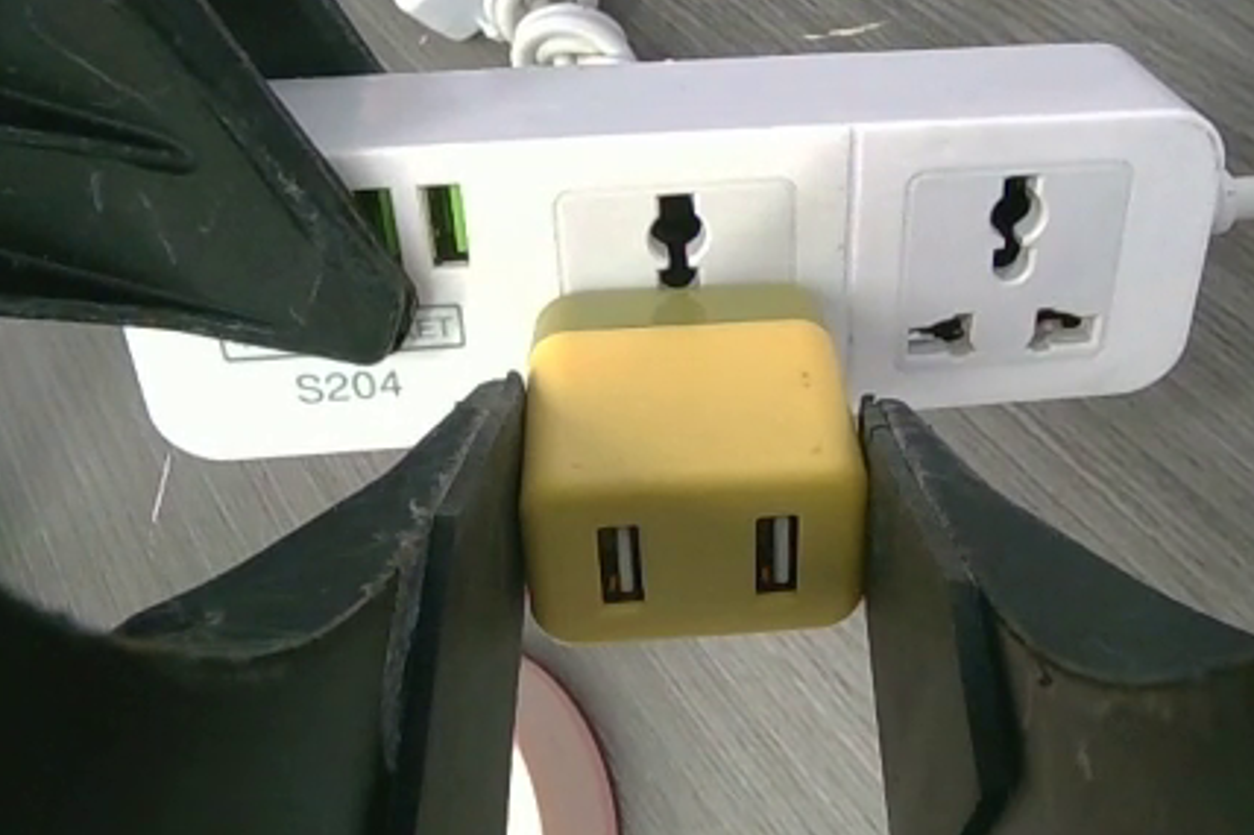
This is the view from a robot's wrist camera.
Answer false or true: the yellow plug is to the right of the white power strip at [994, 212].
false
If the white power strip were nudged slightly rightward in the image, would it get farther sideways from the yellow plug?
yes
